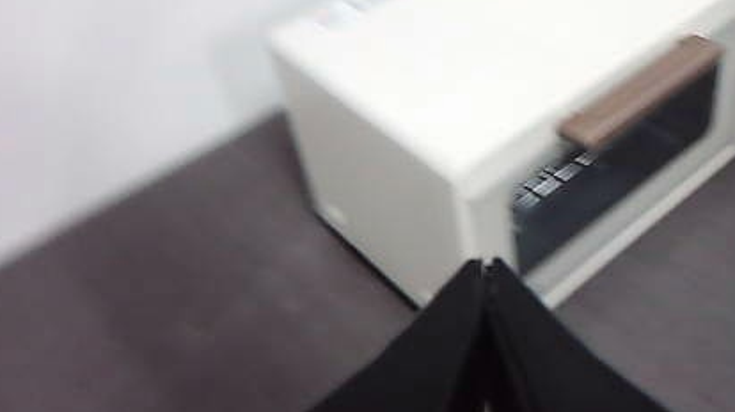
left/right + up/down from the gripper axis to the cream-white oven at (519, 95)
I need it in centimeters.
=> 2.0 right; 8.4 down
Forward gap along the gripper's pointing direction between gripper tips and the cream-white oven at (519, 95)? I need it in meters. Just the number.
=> 0.359
